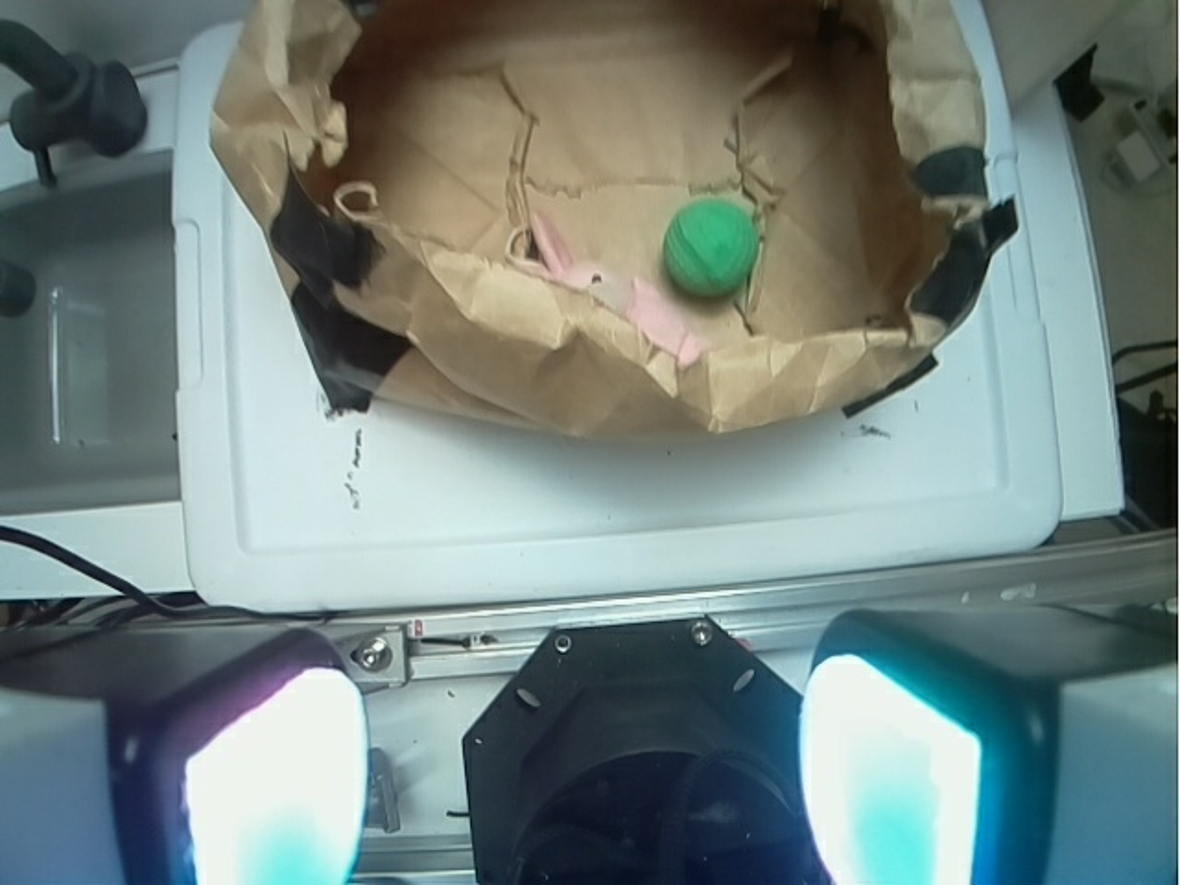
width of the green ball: 0.040 m.
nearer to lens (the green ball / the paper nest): The paper nest.
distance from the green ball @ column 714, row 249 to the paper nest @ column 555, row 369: 0.113 m.
